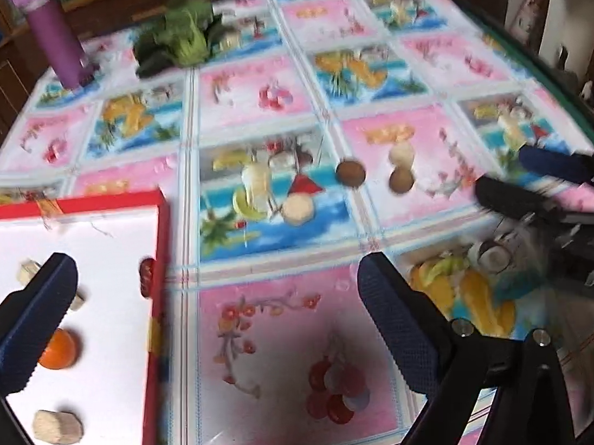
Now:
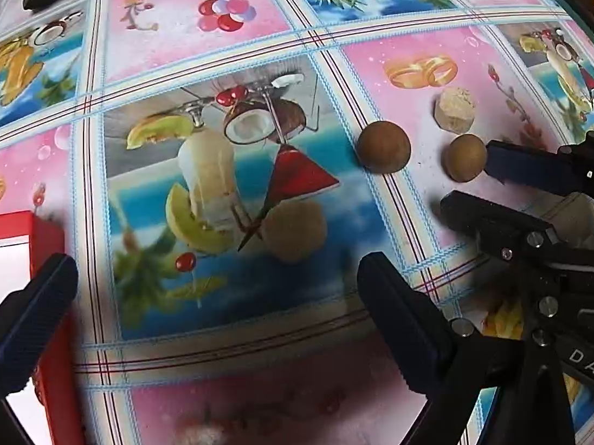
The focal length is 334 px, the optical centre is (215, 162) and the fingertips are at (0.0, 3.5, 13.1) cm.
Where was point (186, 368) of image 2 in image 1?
[234, 278]
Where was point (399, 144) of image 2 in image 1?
[359, 173]
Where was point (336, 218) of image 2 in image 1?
[322, 208]
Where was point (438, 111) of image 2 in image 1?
[391, 157]
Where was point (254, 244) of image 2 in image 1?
[278, 218]
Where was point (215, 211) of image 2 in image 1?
[259, 201]
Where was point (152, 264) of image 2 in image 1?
[222, 225]
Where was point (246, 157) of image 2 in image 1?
[278, 176]
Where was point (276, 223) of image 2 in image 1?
[290, 207]
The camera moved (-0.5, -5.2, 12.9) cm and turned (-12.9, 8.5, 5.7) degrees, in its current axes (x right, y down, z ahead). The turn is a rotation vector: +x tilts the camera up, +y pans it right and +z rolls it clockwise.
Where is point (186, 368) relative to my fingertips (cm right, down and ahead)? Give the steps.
Same point in image 1: (234, 278)
Lens distortion: too large to triangulate
Depth by eye ≈ 11.2 cm
Right of the camera ≈ -1.1 cm
Down from the camera ≈ 8.1 cm
From the fingertips = (right, down, depth) − fingertips = (-1.1, 8.1, 11.2) − (0.0, 3.5, 13.1) = (-1.1, 4.6, -1.9) cm
Between the fingers? no
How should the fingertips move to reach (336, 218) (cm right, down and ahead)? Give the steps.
Same point in image 1: (322, 208)
Lens distortion: small
Corrected for the turn = (322, 208) rotated by (12.9, -8.5, -5.7) degrees = (269, 124)
Shift in y = 124 − 218 = -94 px
Pixels from centre = 124 − 162 = -38 px
Depth = (focal length × move down − pixels from centre × move ahead) / shift = (334 × (-5.2) − (-38) × 12.9) / (-94) = (-1736.8 − (-490.2)) / (-94) = -1246.6 / (-94) = 13.3 cm
Right of the camera ≈ 5.1 cm
Down from the camera ≈ 2.4 cm
From the fingertips = (right, down, depth) − fingertips = (5.1, 2.4, 13.3) − (0.0, 3.5, 13.1) = (5.1, -1.1, 0.2) cm
Between the fingers? no
